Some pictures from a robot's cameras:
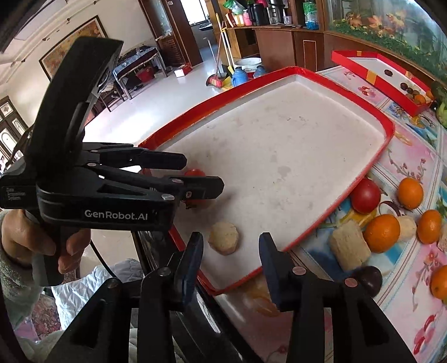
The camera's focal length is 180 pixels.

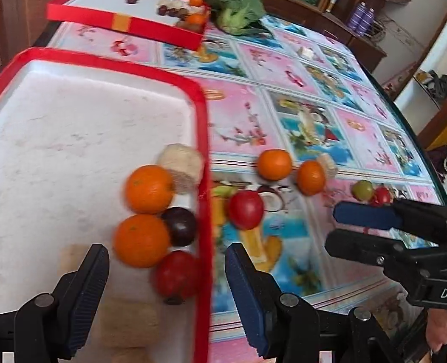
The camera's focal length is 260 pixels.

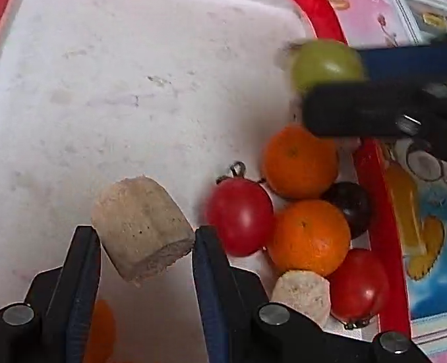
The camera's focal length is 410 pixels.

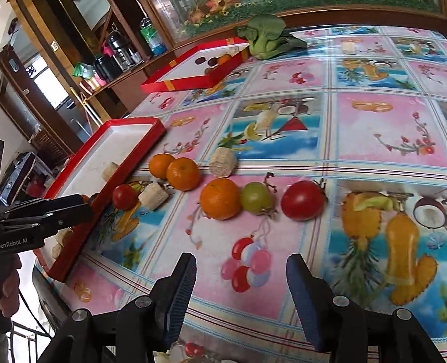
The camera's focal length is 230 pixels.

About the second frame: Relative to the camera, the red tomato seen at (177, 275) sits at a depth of 14.9 cm.
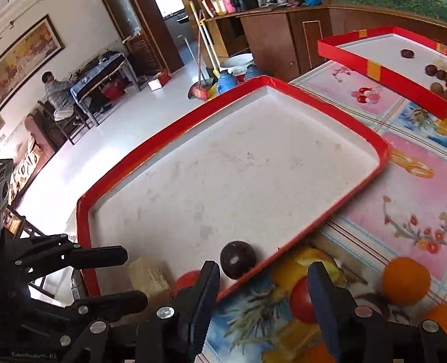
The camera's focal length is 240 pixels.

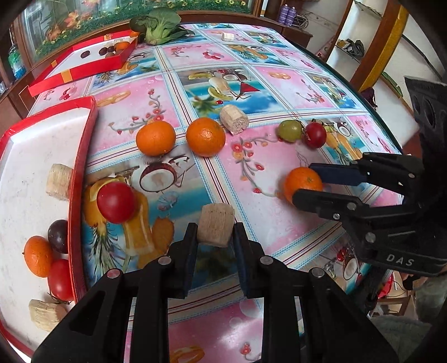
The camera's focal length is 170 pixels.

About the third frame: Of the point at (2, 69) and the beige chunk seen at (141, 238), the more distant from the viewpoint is the point at (2, 69).
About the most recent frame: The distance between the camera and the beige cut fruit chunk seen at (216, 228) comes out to 10.6 cm.
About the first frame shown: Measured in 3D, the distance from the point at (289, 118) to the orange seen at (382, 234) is 18.2 cm.
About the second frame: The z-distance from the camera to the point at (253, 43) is 46.4 cm.
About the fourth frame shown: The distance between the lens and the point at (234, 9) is 107.4 cm.
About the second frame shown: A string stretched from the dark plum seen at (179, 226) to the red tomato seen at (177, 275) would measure 3.6 cm.
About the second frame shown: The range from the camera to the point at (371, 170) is 36.3 cm.
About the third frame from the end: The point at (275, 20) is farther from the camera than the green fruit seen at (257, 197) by 20.0 cm.
